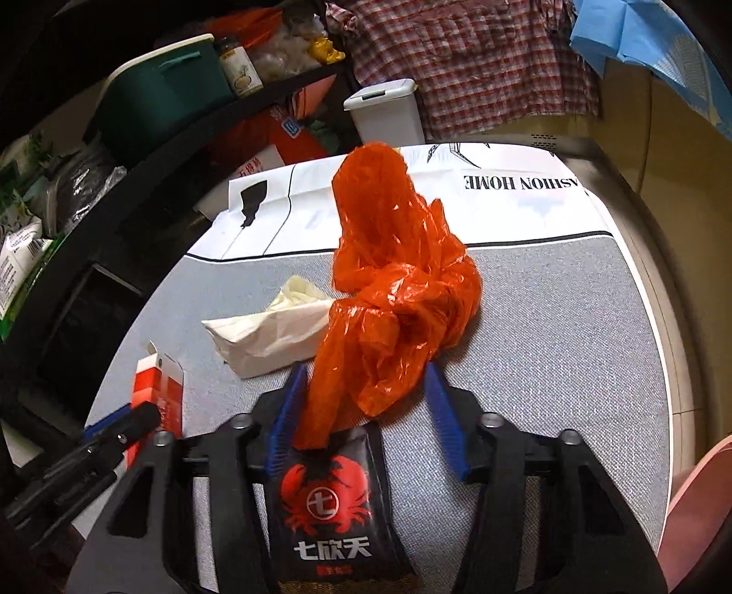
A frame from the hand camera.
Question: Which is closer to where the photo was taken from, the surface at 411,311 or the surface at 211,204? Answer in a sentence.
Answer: The surface at 411,311 sits closer.

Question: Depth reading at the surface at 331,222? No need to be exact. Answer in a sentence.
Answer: The camera is 10 in from the surface at 331,222.

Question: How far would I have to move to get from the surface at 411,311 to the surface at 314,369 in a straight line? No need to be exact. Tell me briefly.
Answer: Somewhere around 2 in.

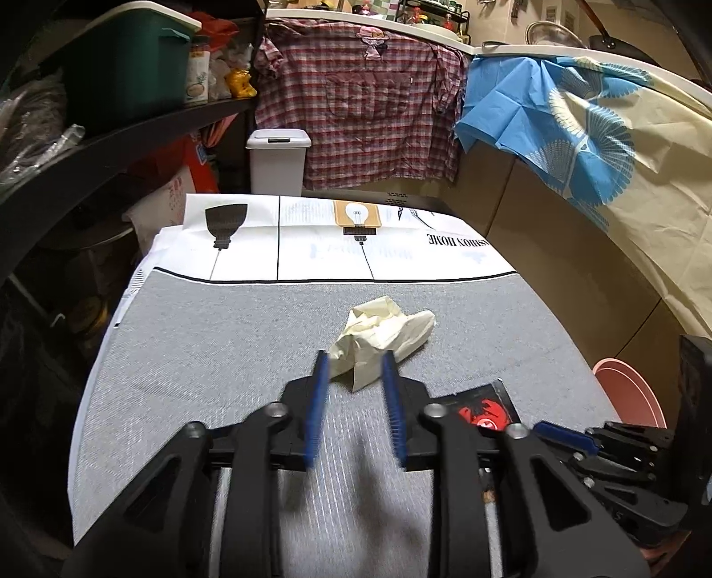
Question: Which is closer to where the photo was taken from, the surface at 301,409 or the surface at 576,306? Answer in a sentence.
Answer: The surface at 301,409 sits closer.

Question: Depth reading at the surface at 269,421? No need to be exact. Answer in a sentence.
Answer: The camera is 3 in from the surface at 269,421.

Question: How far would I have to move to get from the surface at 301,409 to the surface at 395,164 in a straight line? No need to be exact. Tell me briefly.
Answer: Somewhere around 43 in.

